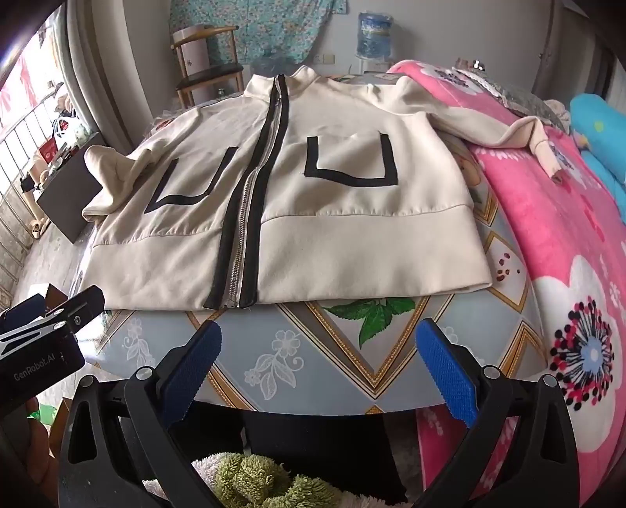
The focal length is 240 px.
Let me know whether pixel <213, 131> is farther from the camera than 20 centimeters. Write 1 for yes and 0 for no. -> 1
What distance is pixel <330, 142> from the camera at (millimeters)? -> 305 millimeters
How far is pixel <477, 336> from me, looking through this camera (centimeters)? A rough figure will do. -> 16 centimeters
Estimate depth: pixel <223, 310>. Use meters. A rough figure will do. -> 0.19 meters
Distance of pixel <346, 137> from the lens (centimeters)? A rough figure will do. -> 31 centimeters
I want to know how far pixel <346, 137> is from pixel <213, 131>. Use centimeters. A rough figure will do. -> 24 centimeters
